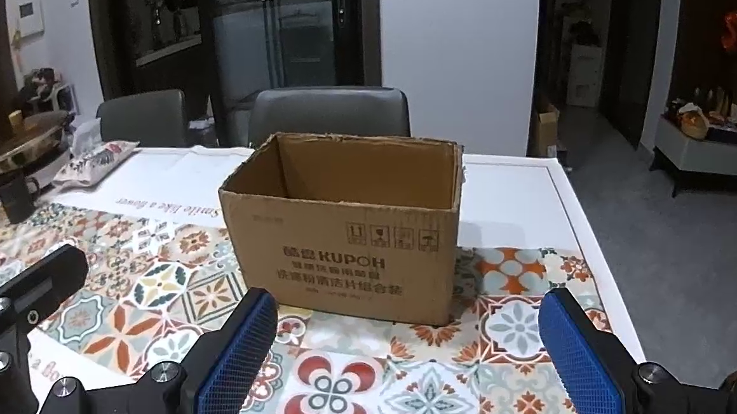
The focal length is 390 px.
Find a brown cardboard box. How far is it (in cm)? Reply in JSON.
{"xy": [337, 225], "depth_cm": 34.0}
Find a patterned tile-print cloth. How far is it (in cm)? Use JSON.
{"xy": [471, 385], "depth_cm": 32.8}
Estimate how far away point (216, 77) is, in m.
1.639
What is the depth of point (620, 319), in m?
0.379
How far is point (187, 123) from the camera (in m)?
0.945
